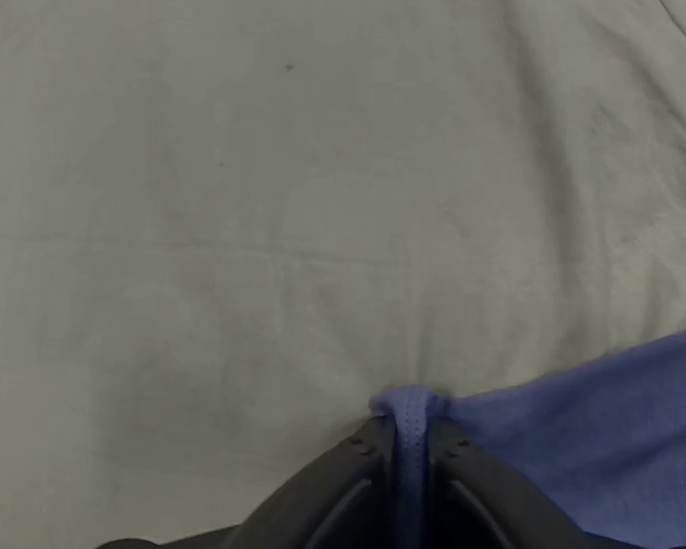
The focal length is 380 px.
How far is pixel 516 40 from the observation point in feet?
0.416

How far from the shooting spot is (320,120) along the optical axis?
123 mm

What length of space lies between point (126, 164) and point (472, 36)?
0.475 feet

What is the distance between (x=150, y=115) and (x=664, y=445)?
0.251 m

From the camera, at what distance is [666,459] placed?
11.0cm

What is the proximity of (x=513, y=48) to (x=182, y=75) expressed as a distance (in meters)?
0.138

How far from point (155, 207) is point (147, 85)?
6.7 cm

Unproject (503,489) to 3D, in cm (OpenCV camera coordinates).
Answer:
(3.1, 4.6, 6.7)

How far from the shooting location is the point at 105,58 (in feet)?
0.521

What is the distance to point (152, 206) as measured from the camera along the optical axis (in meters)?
0.122

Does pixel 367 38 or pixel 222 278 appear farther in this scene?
pixel 367 38

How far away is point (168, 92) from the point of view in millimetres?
139

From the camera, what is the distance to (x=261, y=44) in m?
0.141

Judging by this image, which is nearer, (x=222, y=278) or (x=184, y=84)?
(x=222, y=278)

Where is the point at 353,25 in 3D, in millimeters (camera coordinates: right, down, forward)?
(1, -103, 139)

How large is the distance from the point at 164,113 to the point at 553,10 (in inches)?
7.03

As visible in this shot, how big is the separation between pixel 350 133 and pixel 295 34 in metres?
0.063

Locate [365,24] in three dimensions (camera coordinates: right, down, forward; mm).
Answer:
(6, -104, 138)

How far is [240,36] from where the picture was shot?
14.5 centimetres

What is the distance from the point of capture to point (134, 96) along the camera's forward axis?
0.143 meters

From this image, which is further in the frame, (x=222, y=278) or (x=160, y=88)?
(x=160, y=88)
